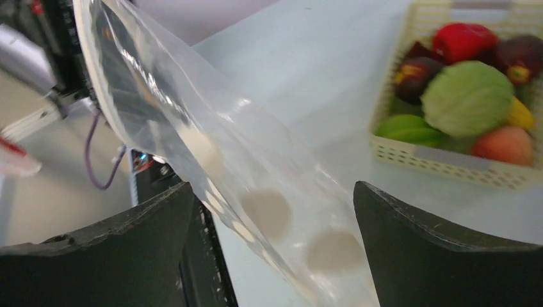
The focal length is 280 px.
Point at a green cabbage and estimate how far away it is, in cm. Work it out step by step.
Pixel: (466, 98)
Edge pixels: (450, 135), (485, 64)
Size in the image = √((485 − 450)² + (135 − 64)²) = 79 px
Real size ≈ 9.6 cm
Depth = focal length × real size / size in the image = 280 × 9.6 / 79 = 34.0 cm
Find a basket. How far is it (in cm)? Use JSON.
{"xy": [511, 17], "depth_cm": 42.2}
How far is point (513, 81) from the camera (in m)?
0.38
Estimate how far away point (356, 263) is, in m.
0.38
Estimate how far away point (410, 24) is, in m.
0.46
